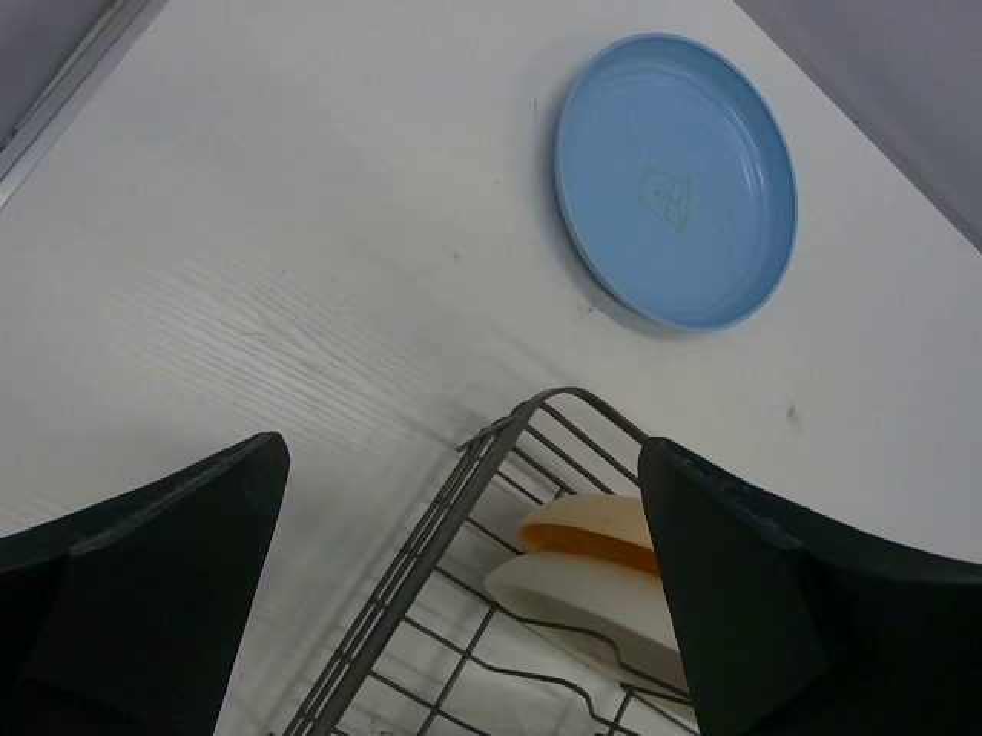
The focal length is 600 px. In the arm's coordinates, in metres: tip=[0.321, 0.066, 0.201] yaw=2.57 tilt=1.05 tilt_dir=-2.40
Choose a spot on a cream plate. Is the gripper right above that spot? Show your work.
Cream plate: pixel (583, 606)
Where the gripper would land: (331, 444)
Error right in the image ≈ 0.071 m
Error up in the image ≈ -0.059 m
Image right, in the arm's axes = (cos(yaw), sin(yaw)) = (cos(2.57), sin(2.57)) = (-0.841, 0.541)
Image up, in the arm's axes = (-sin(yaw), cos(yaw)) = (-0.541, -0.841)
Move = error right · image right + error up · image up = 0.071 · (-0.841, 0.541) + (-0.059) · (-0.541, -0.841) = (-0.028, 0.088) m
Goal = tip + move = (0.321, 0.066) + (-0.028, 0.088) = (0.293, 0.154) m
Length of the move = √((-0.028)² + 0.088²) = 0.092 m
Lined up (within 0.02 m)? 0.092 ≥ 0.02, so no
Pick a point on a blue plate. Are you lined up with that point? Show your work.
Blue plate: pixel (675, 183)
Where the gripper would land: (331, 444)
Error right in the image ≈ 0.227 m
Error up in the image ≈ 0.183 m
Image right, in the arm's axes = (cos(yaw), sin(yaw)) = (cos(2.57), sin(2.57)) = (-0.841, 0.541)
Image up, in the arm's axes = (-sin(yaw), cos(yaw)) = (-0.541, -0.841)
Move = error right · image right + error up · image up = 0.227 · (-0.841, 0.541) + 0.183 · (-0.541, -0.841) = (-0.290, -0.031) m
Goal = tip + move = (0.321, 0.066) + (-0.290, -0.031) = (0.031, 0.035) m
Length of the move = √((-0.290)² + (-0.031)²) = 0.292 m
Lined up (within 0.02 m)? 0.292 ≥ 0.02, so no
